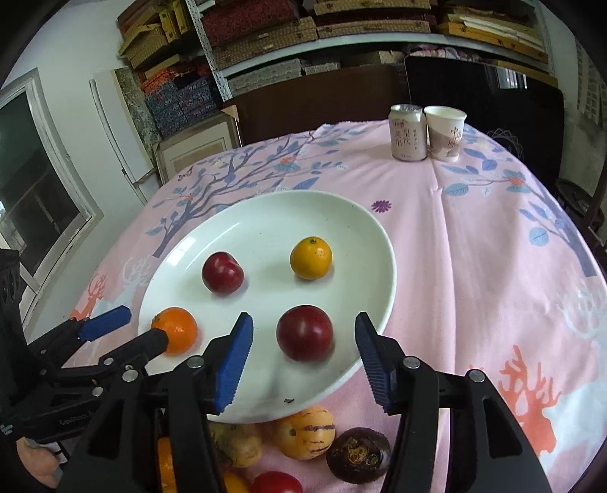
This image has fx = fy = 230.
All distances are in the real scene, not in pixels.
How far is pixel [468, 141] located from pixel [415, 168]?
around 17.5cm
Is pixel [430, 345] more than 29cm from where the picture was taken? (Y/N)
N
Looking at this photo, is pixel [333, 118] or pixel [258, 320] farther from where the picture was taken?
pixel [333, 118]
Which one is deeper in the image, pixel [415, 168] or pixel [147, 100]?
pixel [147, 100]
Hey, which is nearer the camera, pixel [468, 141] or pixel [271, 392]?
pixel [271, 392]
Pixel [258, 320] from pixel [333, 118], distance?
around 107.9cm
